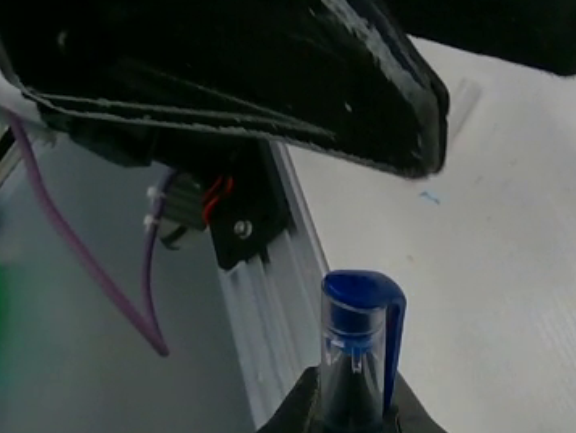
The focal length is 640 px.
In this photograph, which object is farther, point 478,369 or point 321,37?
point 478,369

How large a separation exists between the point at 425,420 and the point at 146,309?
463 mm

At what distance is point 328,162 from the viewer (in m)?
0.434

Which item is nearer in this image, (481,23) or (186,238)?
(481,23)

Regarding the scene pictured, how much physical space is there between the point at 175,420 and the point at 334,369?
411 millimetres

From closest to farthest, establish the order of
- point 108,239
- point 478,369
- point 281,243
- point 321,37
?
point 321,37
point 478,369
point 281,243
point 108,239

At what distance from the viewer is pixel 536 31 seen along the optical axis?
10.1 cm

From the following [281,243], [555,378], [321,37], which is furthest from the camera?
[281,243]

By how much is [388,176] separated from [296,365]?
13.1 cm

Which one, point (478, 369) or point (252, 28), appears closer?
point (252, 28)

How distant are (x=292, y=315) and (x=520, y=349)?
0.160 meters

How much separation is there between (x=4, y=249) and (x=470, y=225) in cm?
67.4

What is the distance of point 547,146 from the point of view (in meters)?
0.314

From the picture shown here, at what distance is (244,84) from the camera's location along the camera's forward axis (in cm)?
9.9

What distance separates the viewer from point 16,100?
0.400 m

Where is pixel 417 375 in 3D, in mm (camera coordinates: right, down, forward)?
(69, 85, 331)

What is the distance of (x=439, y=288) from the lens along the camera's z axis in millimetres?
337

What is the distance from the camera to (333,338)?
8.8 cm

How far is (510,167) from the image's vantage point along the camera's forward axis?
12.86 inches

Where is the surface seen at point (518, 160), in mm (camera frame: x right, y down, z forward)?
(120, -29, 323)

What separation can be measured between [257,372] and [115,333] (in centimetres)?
20.1

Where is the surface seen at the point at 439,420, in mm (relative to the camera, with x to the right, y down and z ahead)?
(77, 105, 313)

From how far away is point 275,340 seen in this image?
41.5cm
